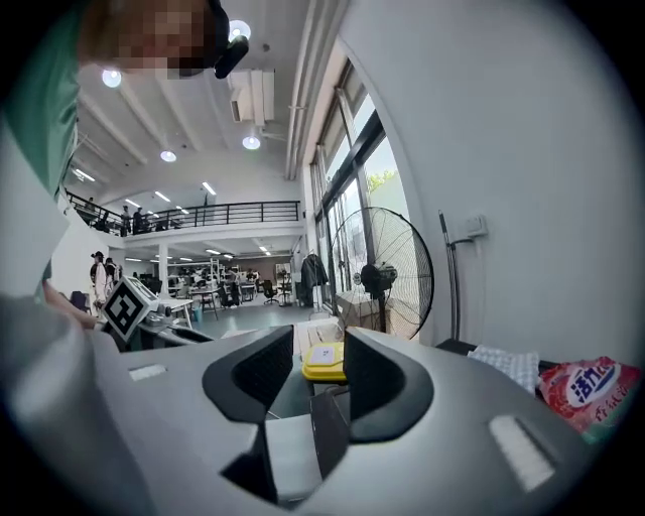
Operator: Now find how far the point at (270, 300) is from the point at (310, 211).
[A] 183 cm [B] 353 cm [C] 95 cm
Robot: B
Operator: From this vantage point, how far off is the point at (333, 186)?
[A] 2621 cm [B] 1239 cm [C] 277 cm [D] 586 cm
Robot: C
Operator: Tell me the distance from the camera to the point at (435, 155).
[A] 63 cm [B] 40 cm
Robot: A
Operator: please estimate depth for the point at (233, 328)
[A] 1163 cm [B] 574 cm [C] 283 cm [D] 140 cm
Robot: C
Operator: The point at (186, 204) from the point at (333, 186), distance?
[A] 558 cm [B] 1152 cm [C] 270 cm [D] 2380 cm
Robot: A
Operator: Report the depth value at the point at (310, 211).
[A] 443 cm [B] 278 cm
Robot: A
Operator: What depth does the camera see the point at (321, 335) at?
[A] 98 cm [B] 143 cm [C] 68 cm [D] 46 cm
Robot: B
